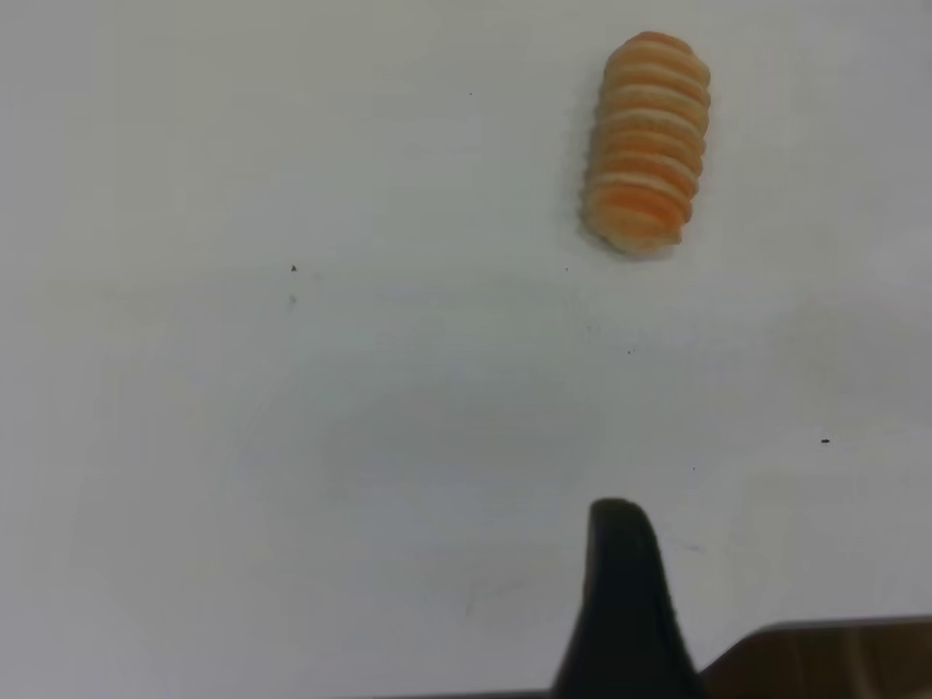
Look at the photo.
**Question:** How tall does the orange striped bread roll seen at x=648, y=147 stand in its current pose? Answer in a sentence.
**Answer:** The orange striped bread roll seen at x=648, y=147 stands 3.8 cm high.

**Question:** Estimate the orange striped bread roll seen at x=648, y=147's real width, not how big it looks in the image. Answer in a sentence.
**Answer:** The physical width of the orange striped bread roll seen at x=648, y=147 comes out to 6.2 cm.

